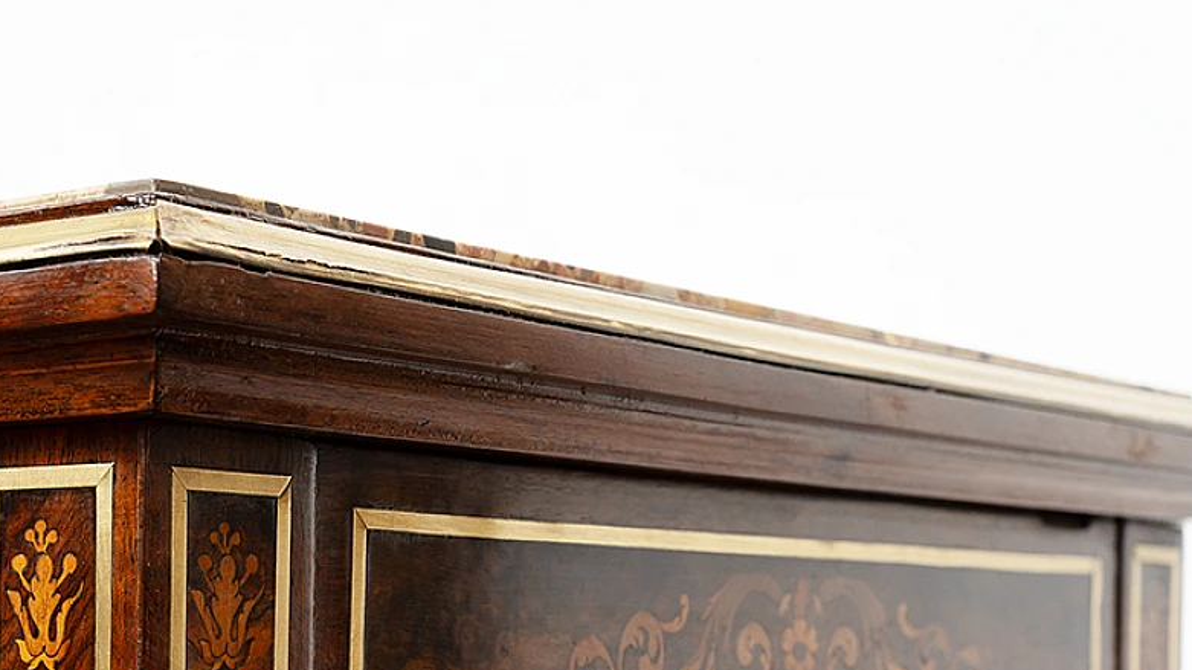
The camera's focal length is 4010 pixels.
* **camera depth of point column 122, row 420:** 999 millimetres
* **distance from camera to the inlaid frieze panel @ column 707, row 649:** 1219 millimetres
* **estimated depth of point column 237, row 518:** 1024 millimetres
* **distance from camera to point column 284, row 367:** 1016 millimetres
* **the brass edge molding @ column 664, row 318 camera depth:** 1138 millimetres
